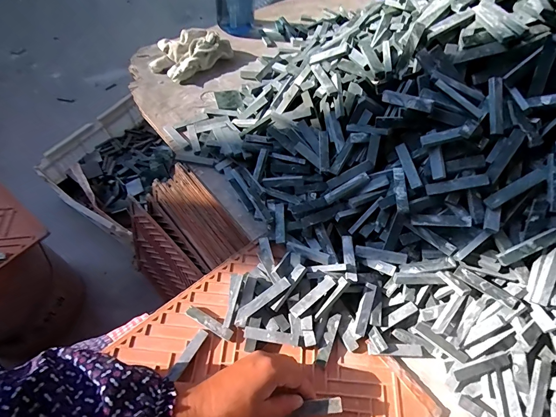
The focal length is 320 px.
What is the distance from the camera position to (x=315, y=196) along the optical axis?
44.8cm

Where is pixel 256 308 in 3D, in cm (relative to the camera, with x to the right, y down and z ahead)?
(-2.5, 11.8, 38.4)

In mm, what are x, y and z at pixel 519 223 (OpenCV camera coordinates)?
(270, 16, 361)

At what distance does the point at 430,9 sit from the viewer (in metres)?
0.37

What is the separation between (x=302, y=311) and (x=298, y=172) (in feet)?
0.63

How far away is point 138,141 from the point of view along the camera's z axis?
891 mm

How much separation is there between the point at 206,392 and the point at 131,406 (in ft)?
0.21

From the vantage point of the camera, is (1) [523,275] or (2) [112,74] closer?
(1) [523,275]

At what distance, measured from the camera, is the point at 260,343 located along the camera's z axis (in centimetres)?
38.1

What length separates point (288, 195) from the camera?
46.4 centimetres

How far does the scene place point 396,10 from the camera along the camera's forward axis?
0.45 meters

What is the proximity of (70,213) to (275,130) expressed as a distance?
0.65m

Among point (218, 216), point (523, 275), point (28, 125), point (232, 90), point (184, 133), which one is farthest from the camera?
point (28, 125)

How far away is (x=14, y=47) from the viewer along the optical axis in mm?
660

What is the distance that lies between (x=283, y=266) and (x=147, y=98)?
14.03 inches

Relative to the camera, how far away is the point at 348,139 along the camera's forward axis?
1.403 feet

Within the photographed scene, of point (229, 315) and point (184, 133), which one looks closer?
point (229, 315)

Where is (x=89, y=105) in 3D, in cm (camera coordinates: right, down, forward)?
(-52.2, -28.5, 89.5)

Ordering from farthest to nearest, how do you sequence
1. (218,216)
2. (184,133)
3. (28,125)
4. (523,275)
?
(28,125)
(218,216)
(184,133)
(523,275)

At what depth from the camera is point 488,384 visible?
36.6 centimetres

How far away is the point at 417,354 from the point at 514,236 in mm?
175

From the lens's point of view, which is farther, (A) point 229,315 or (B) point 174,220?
(B) point 174,220
